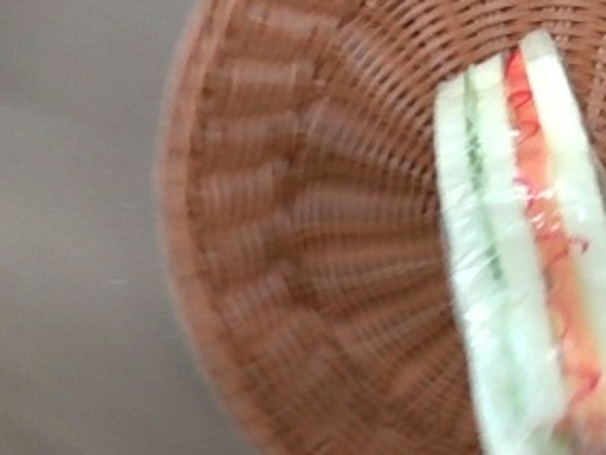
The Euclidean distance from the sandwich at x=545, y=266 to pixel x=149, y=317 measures twenty-three centimetres.
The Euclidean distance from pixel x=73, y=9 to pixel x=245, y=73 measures eleven centimetres.
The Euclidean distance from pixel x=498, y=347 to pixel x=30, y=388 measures twenty-nine centimetres.
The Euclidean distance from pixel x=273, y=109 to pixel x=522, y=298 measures fifteen centimetres.
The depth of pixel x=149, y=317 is forty-one centimetres.
